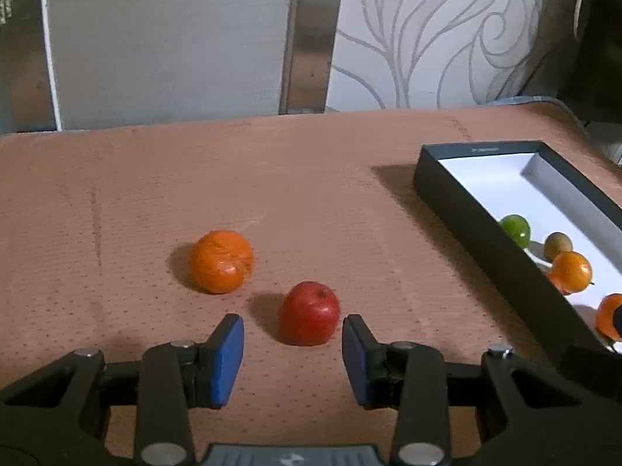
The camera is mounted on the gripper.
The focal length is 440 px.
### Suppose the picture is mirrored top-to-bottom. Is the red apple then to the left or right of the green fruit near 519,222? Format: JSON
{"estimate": "left"}

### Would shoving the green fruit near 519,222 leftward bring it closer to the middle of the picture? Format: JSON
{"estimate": "yes"}

